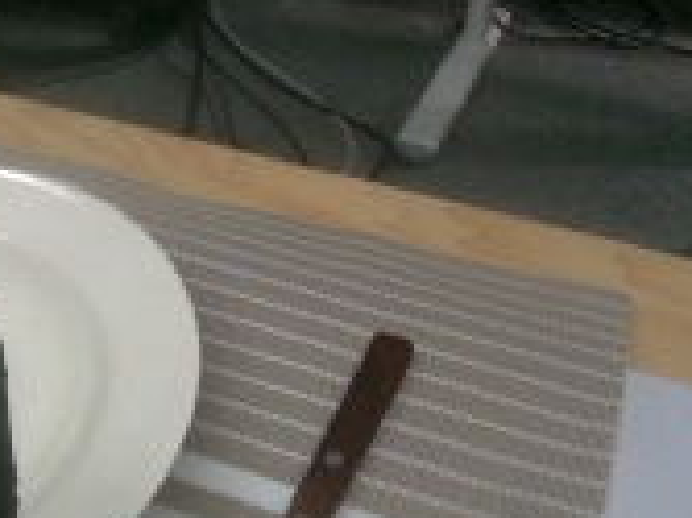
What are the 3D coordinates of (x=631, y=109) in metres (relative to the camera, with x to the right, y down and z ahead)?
(0.496, -0.256, 1.636)

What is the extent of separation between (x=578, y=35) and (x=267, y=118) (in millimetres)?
652

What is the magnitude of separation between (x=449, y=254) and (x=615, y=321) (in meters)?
0.078

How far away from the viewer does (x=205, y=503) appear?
0.933 ft

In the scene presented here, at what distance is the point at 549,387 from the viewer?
1.085 ft

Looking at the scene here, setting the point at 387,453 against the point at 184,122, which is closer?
the point at 387,453

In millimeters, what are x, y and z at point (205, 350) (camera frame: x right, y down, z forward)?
(-53, 34, 334)

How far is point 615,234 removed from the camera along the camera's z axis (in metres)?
1.386

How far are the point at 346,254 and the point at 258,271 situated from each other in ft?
0.138

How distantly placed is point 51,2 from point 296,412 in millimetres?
1412

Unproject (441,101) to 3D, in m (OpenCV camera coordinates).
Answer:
(0.158, -0.263, 1.570)

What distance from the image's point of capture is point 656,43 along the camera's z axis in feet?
5.925

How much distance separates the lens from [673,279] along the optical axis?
409mm

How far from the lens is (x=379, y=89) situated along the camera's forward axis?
1.658m

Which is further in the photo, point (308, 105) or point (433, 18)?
point (433, 18)

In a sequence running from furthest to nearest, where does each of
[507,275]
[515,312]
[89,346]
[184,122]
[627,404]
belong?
[184,122]
[507,275]
[515,312]
[627,404]
[89,346]

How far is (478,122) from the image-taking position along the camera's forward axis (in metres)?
1.586

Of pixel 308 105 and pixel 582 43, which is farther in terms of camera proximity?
pixel 582 43

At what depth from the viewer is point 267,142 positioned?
152.4cm

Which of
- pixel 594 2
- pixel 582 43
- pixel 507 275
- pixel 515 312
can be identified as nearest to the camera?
pixel 515 312

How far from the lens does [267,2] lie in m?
1.874

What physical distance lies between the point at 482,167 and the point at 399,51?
0.378 meters

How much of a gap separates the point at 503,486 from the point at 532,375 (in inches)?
2.07
